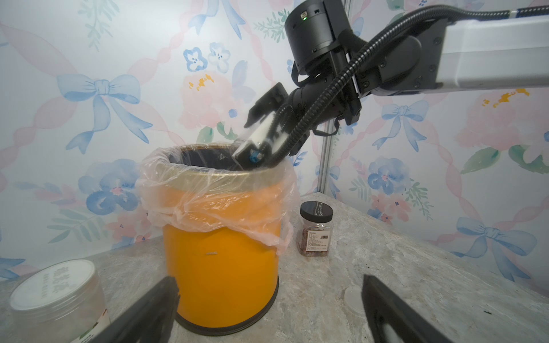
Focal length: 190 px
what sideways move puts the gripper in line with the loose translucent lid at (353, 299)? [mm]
170 millimetres right.

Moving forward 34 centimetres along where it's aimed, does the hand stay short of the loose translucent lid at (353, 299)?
No.

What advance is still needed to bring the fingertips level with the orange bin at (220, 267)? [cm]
About 13.5 centimetres.

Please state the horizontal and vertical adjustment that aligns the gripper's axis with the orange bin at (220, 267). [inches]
3.0 inches left, 6.2 inches down.

